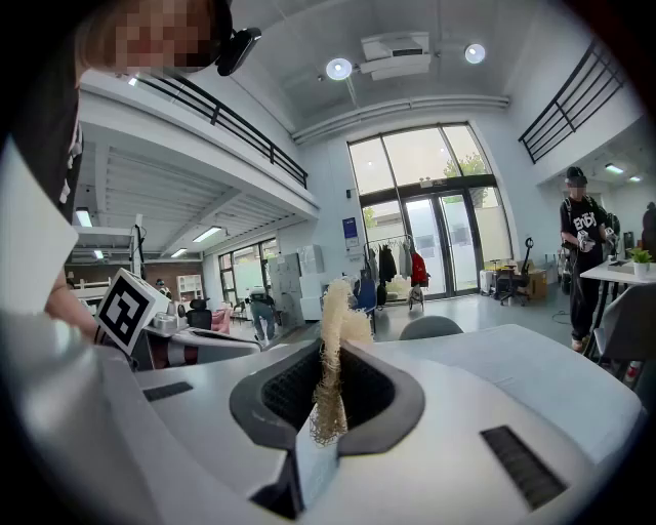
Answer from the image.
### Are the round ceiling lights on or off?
The round ceiling lights are on.

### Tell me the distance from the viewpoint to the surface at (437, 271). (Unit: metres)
3.11

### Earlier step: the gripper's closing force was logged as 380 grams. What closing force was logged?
380 grams

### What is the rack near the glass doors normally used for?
It is used for hanging up clothes such as coats and jackets.

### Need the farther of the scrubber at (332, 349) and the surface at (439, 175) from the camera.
surface at (439, 175)

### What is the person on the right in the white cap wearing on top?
The cap is black; they wear a black T-shirt.

